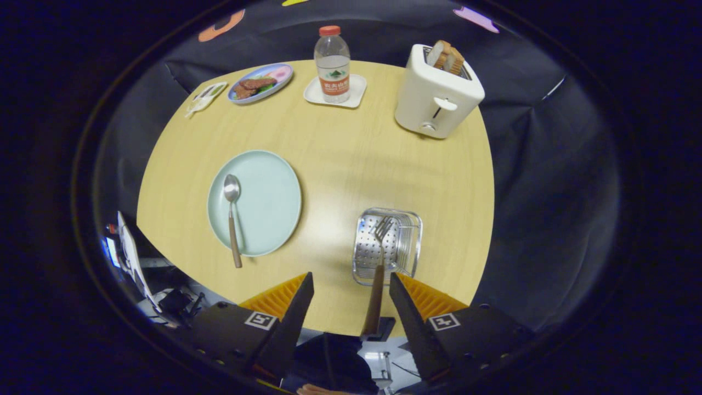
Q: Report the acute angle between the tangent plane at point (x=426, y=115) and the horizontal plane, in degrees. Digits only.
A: 89
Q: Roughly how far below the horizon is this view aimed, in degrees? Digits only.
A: 79
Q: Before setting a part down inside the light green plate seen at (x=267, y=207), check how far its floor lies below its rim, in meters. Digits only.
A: 0.020
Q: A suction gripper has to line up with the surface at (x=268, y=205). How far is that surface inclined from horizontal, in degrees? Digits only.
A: 2
